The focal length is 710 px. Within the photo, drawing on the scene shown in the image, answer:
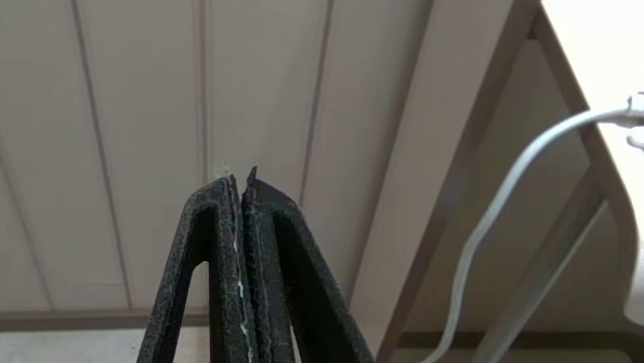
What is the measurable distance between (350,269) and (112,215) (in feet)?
1.115

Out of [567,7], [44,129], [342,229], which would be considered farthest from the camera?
[342,229]

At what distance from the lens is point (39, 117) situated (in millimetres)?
662

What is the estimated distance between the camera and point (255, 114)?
709 mm

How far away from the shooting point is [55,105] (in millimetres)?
655

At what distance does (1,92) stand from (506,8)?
43.9 cm

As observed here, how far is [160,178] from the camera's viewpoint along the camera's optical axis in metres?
0.764

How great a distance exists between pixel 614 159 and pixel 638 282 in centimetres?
6.9

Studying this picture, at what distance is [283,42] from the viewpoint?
0.641 metres

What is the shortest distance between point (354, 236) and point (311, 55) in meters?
0.313

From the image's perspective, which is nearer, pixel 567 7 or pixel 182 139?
pixel 567 7

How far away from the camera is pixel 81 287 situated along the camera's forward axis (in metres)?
0.929

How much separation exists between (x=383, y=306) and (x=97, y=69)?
44.8cm

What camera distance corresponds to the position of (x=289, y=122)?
2.369 ft

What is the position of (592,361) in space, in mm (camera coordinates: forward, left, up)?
(1141, -397, -273)

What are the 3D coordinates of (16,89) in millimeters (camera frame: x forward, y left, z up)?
(631, 288, 89)

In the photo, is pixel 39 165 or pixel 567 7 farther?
pixel 39 165

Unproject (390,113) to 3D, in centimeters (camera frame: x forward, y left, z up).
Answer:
(73.0, -6.2, 6.6)

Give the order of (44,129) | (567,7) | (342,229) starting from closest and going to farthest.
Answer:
(567,7), (44,129), (342,229)

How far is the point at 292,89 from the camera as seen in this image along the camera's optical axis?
68.6 cm

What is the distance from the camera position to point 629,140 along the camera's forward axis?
1.390 feet

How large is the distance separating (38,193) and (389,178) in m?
0.390

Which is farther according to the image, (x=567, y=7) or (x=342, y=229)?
(x=342, y=229)
